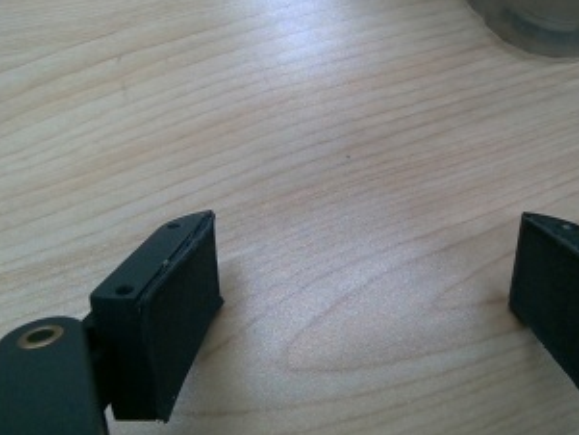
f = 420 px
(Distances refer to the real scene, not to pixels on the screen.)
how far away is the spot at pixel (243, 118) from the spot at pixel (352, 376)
0.084 meters

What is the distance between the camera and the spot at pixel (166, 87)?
0.144 meters

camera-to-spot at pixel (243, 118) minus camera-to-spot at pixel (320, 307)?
0.032 meters

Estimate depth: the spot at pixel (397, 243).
0.109 meters

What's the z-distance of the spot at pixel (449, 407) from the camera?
0.089 meters

